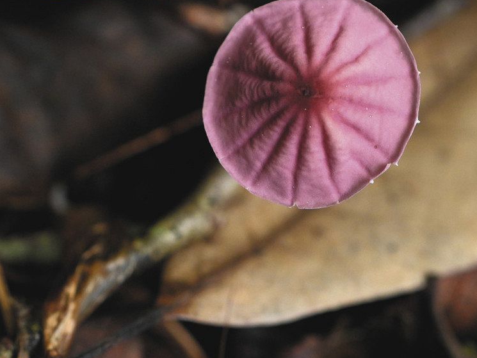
**Give your best guess for how wide the mushroom cap at column 312, row 99 is. Answer in millimeters. Answer in JSON.**
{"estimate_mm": 16}

**How far does the camera sit from the thin twig at column 135, row 258 in millimeters? Answer in JSON.**
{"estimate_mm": 86}

**I want to know how far the mushroom cap at column 312, row 99 is from the camera. Answer in millimeters. Answer in JSON.**
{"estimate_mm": 77}

